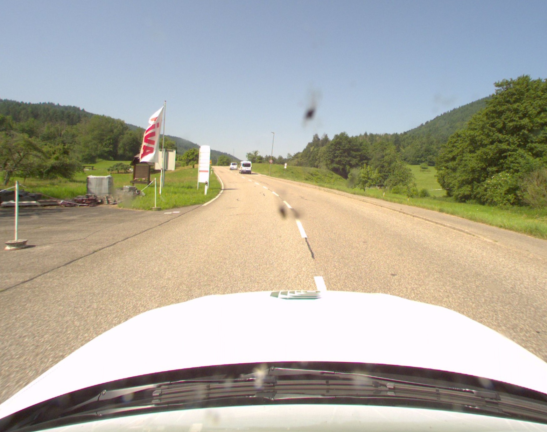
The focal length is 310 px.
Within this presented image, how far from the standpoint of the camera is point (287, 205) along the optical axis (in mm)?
14331

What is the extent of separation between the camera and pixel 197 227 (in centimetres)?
903

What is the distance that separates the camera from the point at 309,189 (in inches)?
968

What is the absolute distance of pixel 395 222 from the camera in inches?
366

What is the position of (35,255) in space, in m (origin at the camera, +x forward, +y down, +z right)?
(6.21, 0.68, -4.43)

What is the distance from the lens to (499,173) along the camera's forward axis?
42.7 m

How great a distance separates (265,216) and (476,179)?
162ft

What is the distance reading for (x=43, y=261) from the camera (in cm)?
576

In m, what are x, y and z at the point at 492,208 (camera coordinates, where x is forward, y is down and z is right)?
(40.98, -1.06, 30.13)

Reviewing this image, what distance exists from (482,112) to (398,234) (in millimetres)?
58346

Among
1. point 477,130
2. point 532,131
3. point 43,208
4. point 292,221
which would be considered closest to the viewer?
point 292,221

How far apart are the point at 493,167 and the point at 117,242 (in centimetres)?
5185

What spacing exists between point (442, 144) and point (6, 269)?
7040 centimetres

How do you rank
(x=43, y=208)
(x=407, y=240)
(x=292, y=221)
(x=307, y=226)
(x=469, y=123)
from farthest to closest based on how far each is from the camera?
(x=469, y=123), (x=43, y=208), (x=292, y=221), (x=307, y=226), (x=407, y=240)

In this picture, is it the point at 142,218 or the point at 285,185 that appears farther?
the point at 285,185

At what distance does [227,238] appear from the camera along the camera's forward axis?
7630 mm

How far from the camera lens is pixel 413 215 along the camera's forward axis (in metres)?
10.3

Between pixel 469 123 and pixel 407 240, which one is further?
pixel 469 123

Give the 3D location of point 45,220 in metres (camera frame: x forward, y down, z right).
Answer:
(10.36, 0.09, -7.22)

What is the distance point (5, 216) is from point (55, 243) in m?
6.10

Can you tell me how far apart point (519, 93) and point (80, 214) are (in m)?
54.1

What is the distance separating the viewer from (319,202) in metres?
15.5

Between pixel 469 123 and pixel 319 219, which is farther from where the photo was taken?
pixel 469 123
